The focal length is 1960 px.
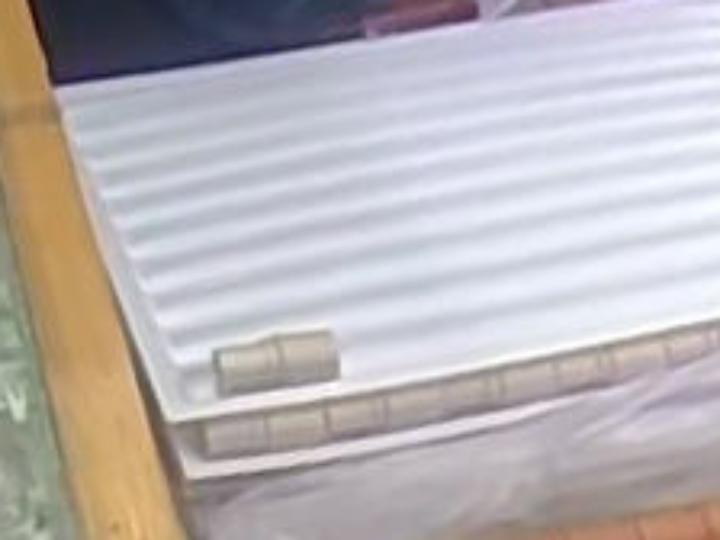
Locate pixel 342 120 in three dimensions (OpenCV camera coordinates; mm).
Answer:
(-10, -83, 1098)

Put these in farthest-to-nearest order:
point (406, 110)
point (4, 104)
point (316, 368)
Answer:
1. point (406, 110)
2. point (316, 368)
3. point (4, 104)

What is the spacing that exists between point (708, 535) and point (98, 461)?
0.402 m

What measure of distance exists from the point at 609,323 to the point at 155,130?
11.52 inches

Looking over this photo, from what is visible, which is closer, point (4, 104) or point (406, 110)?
point (4, 104)

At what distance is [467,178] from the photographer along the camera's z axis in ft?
3.475

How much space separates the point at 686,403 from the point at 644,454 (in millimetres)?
34

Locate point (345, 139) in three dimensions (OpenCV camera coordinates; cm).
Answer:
(-0.8, -7.2, 108.0)

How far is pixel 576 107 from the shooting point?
3.617 feet

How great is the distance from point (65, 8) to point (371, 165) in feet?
1.301

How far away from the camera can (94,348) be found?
0.644 m

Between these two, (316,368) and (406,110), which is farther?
(406,110)

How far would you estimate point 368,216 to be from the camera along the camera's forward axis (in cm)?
103.3

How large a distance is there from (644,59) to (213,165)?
0.868 feet

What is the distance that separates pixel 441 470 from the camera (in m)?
0.865

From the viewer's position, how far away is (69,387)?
24.64 inches

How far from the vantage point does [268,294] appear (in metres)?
0.980

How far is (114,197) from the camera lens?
1.053 m

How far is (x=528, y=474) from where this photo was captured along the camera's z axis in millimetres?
881

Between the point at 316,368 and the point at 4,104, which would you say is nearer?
the point at 4,104

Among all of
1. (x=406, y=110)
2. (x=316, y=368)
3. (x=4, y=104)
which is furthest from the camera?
(x=406, y=110)

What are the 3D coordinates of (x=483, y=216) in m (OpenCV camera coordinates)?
(0.065, -0.028, 1.033)

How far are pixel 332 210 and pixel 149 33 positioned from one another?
34.5 cm
